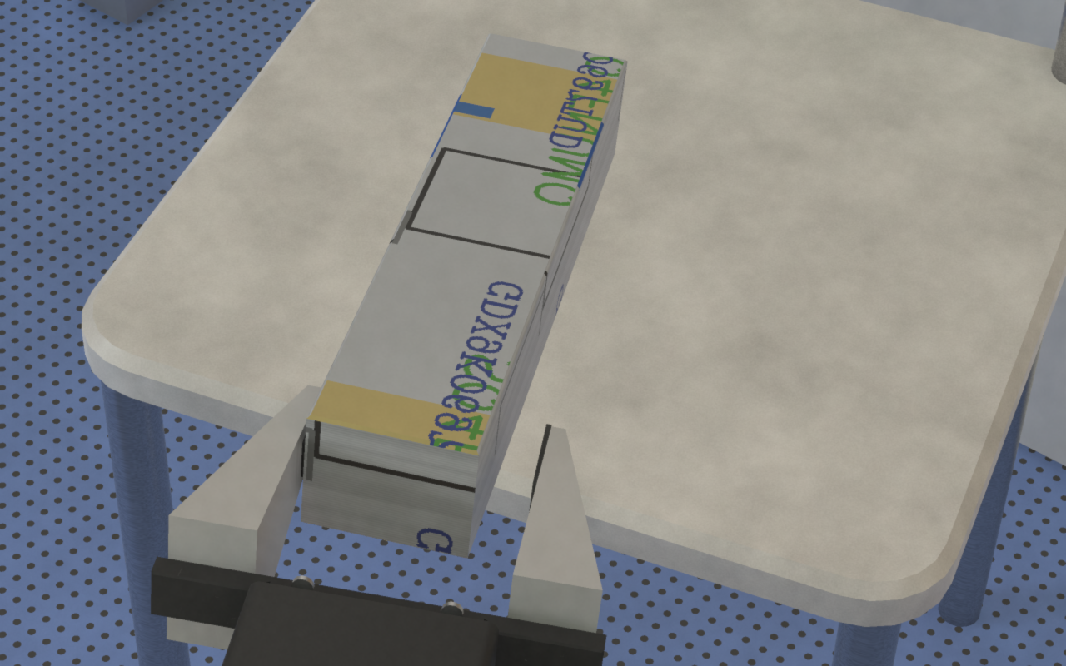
Q: Along the viewing direction, how far away is the box at (464, 301) (m)? Roughly is fine.
A: 0.66
Q: Along the viewing direction, how far away is the spot at (616, 174) (m)? Roughly is fine.
A: 1.33
Q: Along the viewing direction, how far away is the spot at (480, 517) (m)? Roughly is fine.
A: 0.64
Q: Along the viewing direction, how far away is the spot at (669, 117) (m)? Roughly is fine.
A: 1.36
Q: Along the viewing direction, how far away is the spot at (933, 42) (m)? Roughly is fine.
A: 1.42
Q: Along the viewing direction, how far away is the spot at (605, 155) (m)? Roughly is fine.
A: 0.75
